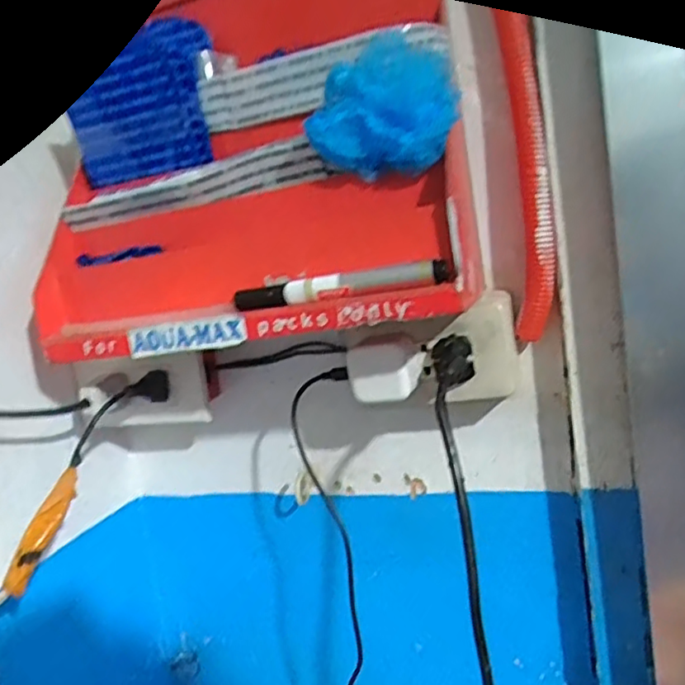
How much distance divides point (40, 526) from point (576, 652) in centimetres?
42.5

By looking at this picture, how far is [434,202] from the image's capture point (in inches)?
15.02

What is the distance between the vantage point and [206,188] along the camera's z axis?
440 mm

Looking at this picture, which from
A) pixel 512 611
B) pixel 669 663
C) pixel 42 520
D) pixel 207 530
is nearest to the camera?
pixel 42 520

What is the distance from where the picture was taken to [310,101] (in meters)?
0.453

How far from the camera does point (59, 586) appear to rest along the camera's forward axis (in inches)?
20.37

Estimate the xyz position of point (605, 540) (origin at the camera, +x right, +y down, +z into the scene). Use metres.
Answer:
(0.194, 0.146, 0.462)

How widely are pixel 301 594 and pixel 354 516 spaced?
107mm

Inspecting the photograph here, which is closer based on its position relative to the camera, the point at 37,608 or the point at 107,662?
the point at 37,608

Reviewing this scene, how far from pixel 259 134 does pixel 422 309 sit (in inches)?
8.41

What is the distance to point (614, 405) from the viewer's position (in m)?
0.433

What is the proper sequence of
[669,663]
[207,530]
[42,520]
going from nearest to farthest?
[42,520] → [669,663] → [207,530]

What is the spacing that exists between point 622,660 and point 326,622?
24.9 cm

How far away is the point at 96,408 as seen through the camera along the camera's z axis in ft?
1.581

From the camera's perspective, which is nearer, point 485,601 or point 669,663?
point 669,663

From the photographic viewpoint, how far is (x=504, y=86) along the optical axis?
43.9cm

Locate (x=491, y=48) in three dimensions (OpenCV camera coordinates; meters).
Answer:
(0.104, -0.206, 0.438)

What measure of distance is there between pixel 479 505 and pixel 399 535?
0.071 meters

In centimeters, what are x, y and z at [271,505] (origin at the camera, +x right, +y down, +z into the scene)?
(-6.5, 15.0, 57.4)

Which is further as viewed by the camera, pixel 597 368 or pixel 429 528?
pixel 429 528

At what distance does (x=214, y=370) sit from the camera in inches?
22.55

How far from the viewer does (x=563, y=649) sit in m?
0.516

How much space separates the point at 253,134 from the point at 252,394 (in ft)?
0.728
